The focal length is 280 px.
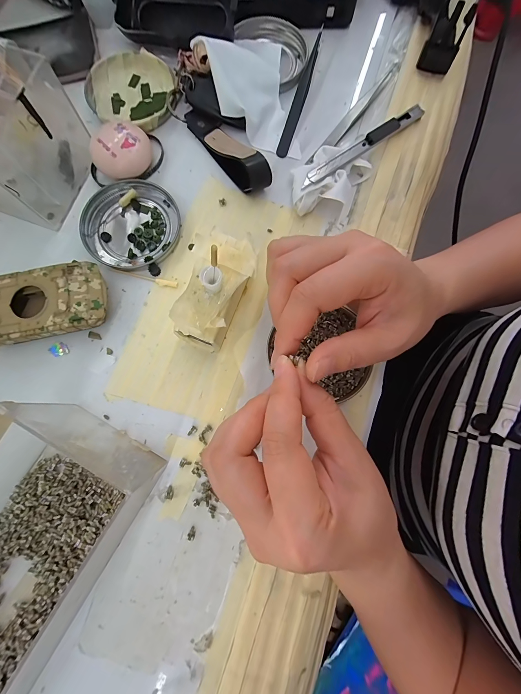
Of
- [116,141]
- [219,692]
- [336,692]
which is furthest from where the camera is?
[336,692]

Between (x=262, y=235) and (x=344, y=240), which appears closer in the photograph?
(x=344, y=240)

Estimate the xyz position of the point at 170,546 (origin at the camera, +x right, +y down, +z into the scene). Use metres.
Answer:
(-0.064, 0.141, 0.199)

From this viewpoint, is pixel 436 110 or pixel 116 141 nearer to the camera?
pixel 116 141

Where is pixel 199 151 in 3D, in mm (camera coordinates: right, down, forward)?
(-55, -176, 254)

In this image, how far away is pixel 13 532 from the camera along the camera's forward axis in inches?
7.52

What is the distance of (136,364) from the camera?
221 mm

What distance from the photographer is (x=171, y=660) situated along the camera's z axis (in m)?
0.188

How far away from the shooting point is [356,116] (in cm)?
25.4

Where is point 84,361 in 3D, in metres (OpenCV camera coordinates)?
(-0.138, 0.012, 0.221)

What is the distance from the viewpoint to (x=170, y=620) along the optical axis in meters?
0.190

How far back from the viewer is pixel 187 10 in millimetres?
264

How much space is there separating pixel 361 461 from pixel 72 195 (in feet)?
0.991

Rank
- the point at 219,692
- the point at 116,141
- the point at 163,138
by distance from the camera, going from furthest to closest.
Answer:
the point at 163,138
the point at 116,141
the point at 219,692

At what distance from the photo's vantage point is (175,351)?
8.82 inches

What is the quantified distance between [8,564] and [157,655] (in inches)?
4.62

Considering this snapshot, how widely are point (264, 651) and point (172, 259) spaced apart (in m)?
0.286

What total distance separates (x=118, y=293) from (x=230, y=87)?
0.197 meters

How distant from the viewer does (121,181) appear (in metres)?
0.239

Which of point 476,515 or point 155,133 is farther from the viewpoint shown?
point 155,133

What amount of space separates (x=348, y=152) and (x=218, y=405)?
0.782 feet

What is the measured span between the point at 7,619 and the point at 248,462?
0.212 meters

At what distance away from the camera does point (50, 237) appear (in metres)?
0.239
